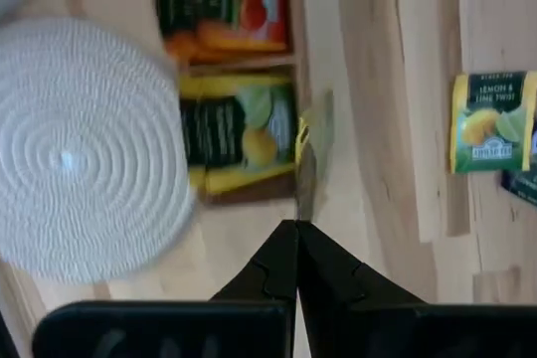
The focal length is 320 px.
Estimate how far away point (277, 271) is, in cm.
6.9
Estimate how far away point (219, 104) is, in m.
0.18
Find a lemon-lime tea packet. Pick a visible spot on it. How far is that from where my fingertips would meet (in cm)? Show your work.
Where the fingertips would meet: at (301, 238), depth ≈ 11.0 cm
Lemon-lime tea packet: at (493, 95), depth ≈ 24.3 cm
Forward = object depth − fingertip depth = 24.3 − 11.0 = 13.3 cm
Right of the fingertips ≈ 15.9 cm
Down from the fingertips ≈ -8.4 cm
Total distance = √(forward² + right² + down²) = √(13.3² + 15.9² + (-8.4)²) = 22.4 cm
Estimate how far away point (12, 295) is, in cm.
26.8
